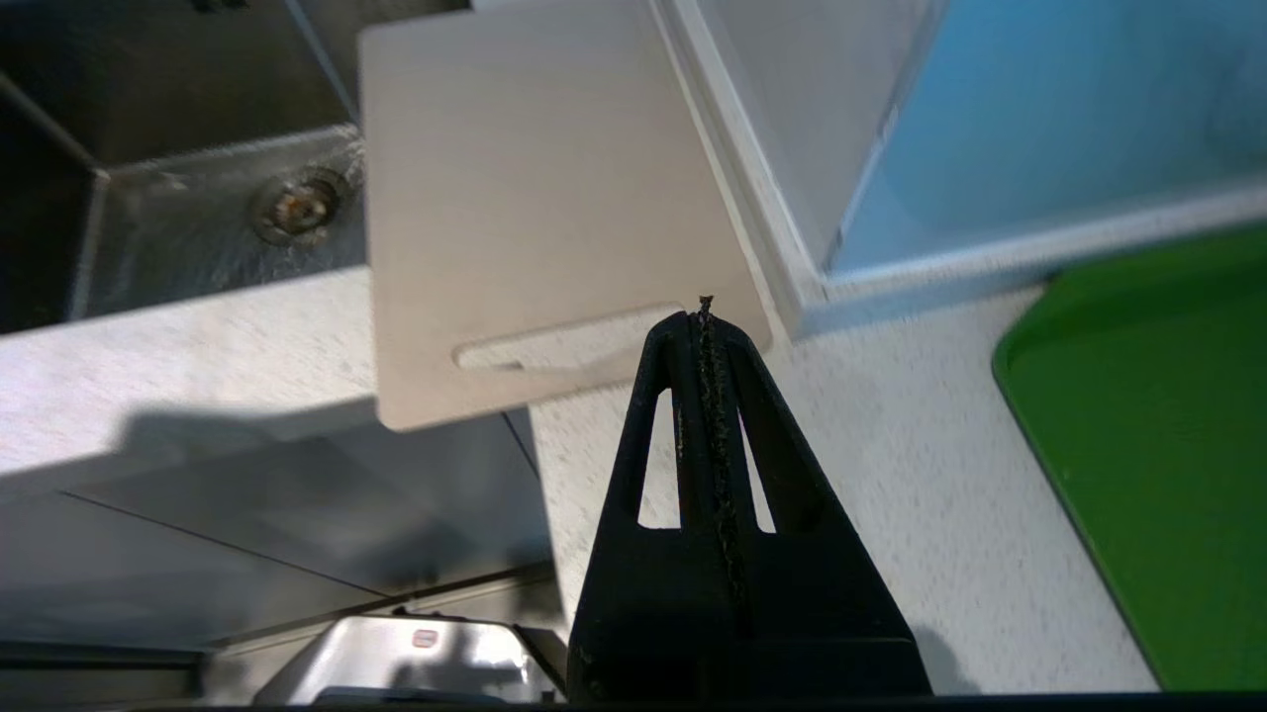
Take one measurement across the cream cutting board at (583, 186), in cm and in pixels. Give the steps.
Real span ≈ 24.5 cm
Endpoints: (368, 233), (708, 160)
Span in the image = √((708 − 368)² + (233 − 160)²) = 348 px
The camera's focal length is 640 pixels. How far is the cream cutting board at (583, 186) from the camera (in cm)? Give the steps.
Distance from the camera = focal length × real span ÷ span in the image = 640 × 24.5 ÷ 348 = 45.1 cm
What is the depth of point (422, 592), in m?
0.994
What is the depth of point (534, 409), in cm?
38.7
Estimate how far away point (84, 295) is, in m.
0.705
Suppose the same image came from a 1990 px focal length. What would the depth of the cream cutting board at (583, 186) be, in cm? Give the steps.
Distance from the camera = focal length × real span ÷ span in the image = 1990 × 24.5 ÷ 348 = 140.1 cm
